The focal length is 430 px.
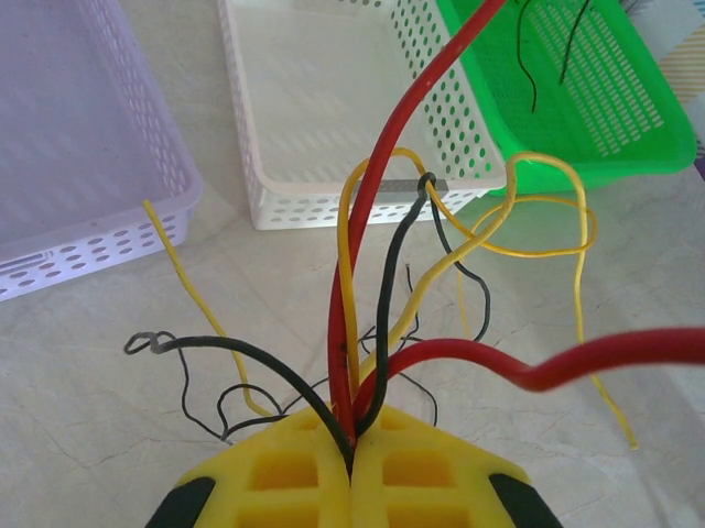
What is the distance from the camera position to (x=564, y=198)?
0.486 m

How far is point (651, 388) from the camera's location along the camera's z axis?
1.386 ft

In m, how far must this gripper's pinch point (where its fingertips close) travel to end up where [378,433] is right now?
0.018

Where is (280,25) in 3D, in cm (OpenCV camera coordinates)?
(-6.9, -25.1, 45.0)

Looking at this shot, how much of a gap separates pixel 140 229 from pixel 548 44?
1.854ft

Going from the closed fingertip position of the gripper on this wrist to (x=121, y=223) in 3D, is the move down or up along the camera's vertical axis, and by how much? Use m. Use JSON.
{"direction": "up", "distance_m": 0.058}

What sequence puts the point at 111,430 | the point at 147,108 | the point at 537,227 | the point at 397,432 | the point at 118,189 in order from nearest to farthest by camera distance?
the point at 397,432, the point at 111,430, the point at 147,108, the point at 118,189, the point at 537,227

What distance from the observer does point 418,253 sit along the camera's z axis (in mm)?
397

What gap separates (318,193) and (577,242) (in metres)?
0.327

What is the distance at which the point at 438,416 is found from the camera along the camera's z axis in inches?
13.46

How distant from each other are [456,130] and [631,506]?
0.362 metres

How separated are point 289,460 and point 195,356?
0.253 metres

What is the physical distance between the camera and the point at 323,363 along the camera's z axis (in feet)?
1.081

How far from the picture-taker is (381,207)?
0.353 m

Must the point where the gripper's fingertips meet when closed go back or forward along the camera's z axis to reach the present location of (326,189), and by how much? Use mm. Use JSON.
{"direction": "forward", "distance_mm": 200}

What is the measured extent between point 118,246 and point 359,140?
243 millimetres

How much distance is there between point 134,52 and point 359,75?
0.781 ft

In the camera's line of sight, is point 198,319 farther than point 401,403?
No

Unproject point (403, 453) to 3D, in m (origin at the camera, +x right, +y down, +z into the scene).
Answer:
(0.009, 0.031, 0.071)

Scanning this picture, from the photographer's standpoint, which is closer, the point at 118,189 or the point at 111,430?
the point at 111,430

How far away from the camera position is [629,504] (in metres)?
0.365

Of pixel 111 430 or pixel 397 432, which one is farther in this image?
pixel 111 430

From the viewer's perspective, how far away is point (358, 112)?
0.437 m

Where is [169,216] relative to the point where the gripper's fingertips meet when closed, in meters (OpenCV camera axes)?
(-0.107, -0.065, 0.166)

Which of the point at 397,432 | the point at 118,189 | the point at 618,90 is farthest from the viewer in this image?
the point at 618,90

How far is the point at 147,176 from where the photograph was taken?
34.0cm

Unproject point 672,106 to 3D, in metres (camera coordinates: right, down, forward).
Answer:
(0.350, -0.171, 0.459)
